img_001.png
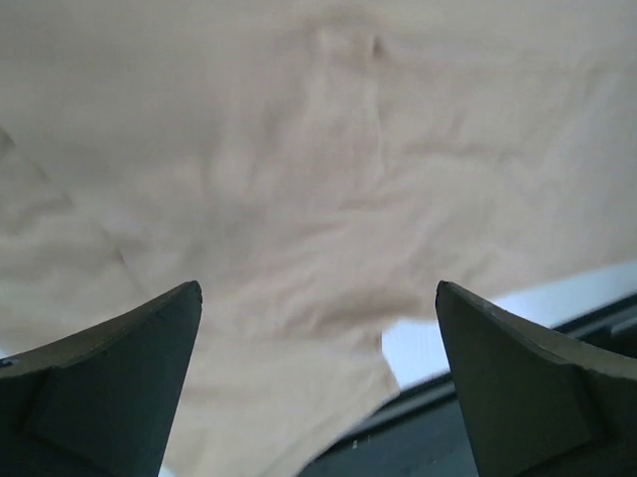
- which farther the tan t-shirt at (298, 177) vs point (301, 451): point (301, 451)
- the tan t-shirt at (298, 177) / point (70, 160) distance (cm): 12.9
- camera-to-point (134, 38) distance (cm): 20.5
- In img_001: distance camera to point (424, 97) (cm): 27.5
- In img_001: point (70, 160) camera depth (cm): 21.1
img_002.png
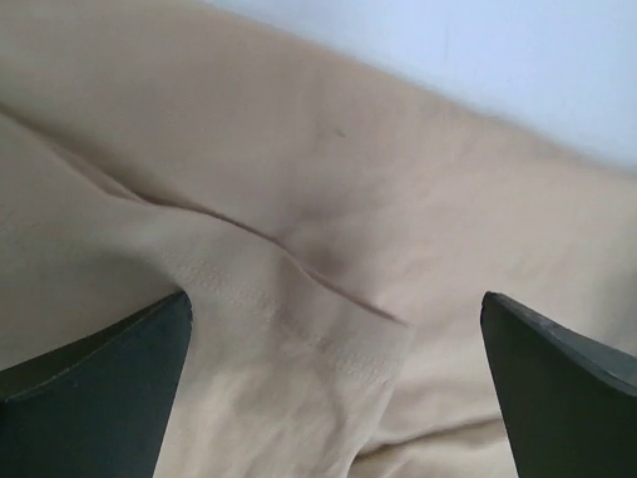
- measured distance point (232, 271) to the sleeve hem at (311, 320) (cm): 3.7
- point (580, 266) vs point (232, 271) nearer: point (232, 271)
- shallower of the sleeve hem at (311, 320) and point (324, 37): point (324, 37)
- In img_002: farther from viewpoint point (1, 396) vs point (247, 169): point (247, 169)
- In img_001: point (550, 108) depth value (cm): 31.8
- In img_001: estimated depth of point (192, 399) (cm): 28.3
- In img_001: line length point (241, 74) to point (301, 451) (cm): 29.9
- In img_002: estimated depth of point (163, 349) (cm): 12.8
